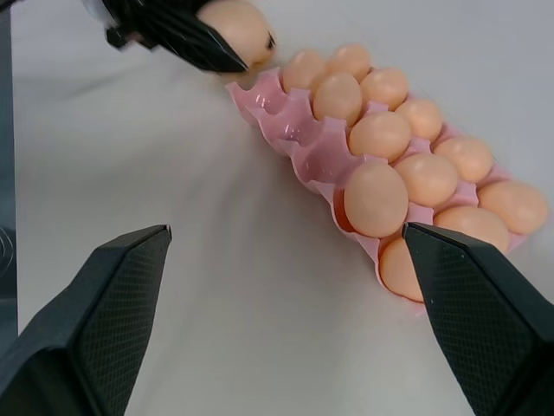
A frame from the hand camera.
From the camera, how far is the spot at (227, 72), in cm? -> Close to 22.0 cm.
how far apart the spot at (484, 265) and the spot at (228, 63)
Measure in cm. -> Around 19.1 cm, point to point.
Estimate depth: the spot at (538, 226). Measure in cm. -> Roughly 22.4 cm.
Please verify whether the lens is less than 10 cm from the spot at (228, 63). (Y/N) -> N
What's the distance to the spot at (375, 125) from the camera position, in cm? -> Roughly 25.4 cm from the viewpoint.
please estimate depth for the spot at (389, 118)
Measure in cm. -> Approximately 25.5 cm.
